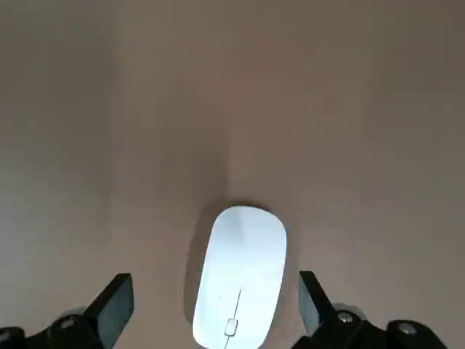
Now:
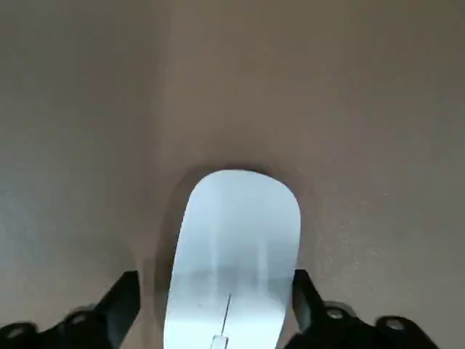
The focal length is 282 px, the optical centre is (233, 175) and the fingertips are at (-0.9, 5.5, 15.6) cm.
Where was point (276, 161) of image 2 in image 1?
[274, 199]
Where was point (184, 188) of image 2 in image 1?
[207, 218]
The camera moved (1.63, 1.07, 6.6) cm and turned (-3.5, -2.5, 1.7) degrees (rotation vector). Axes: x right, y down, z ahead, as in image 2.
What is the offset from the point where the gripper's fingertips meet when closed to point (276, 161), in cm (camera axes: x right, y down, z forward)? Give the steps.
Match in image 1: (274, 199)
Lens distortion: small
Corrected for the turn = (274, 199) rotated by (3.5, 2.5, -1.7) degrees = (287, 180)
Parallax in y = 180 - 161 = 19 px
Pixels from centre = 180 - 175 = 5 px
Depth = (focal length × move down - pixels from centre × move ahead) / parallax = (282 × 1.07 - 5 × 6.6) / 19 = (301.74 - 33) / 19 = 268.74 / 19 = 14.1 cm
Right of the camera = (x - centre x) × depth / focal length = (276 - 233) × 14.1 / 282 = 2.1 cm
Down from the camera = (y - centre y) × depth / focal length = (161 - 175) × 14.1 / 282 = -0.7 cm
From the fingertips = (right, down, depth) - fingertips = (2.1, -0.7, 14.1) - (-0.9, 5.5, 15.6) = (3.0, -6.2, -1.5) cm
Between the fingers? no
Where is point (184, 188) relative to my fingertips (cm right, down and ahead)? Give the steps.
Match in image 1: (207, 218)
Lens distortion: small
Corrected for the turn = (207, 218) rotated by (3.5, 2.5, -1.7) degrees = (221, 201)
Parallax in x = 221 - 184 = 37 px
Pixels from centre = 221 - 233 = -12 px
Depth = (focal length × move right - pixels from centre × move ahead) / parallax = (282 × 1.63 - (-12) × 6.6) / 37 = (459.66 - (-79.2)) / 37 = 538.86 / 37 = 14.6 cm
Right of the camera = (x - centre x) × depth / focal length = (184 - 233) × 14.6 / 282 = -2.5 cm
Down from the camera = (y - centre y) × depth / focal length = (188 - 175) × 14.6 / 282 = 0.7 cm
From the fingertips = (right, down, depth) - fingertips = (-2.5, 0.7, 14.6) - (-0.9, 5.5, 15.6) = (-1.6, -4.8, -1.0) cm
Between the fingers? no
